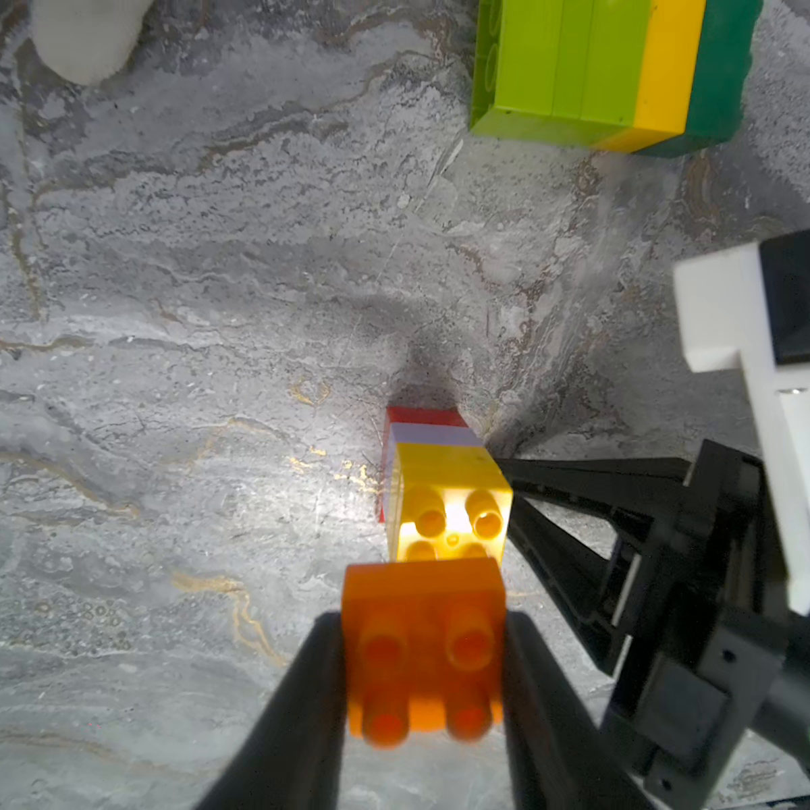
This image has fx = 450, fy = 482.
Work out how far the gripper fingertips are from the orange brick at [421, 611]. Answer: 1.4 cm
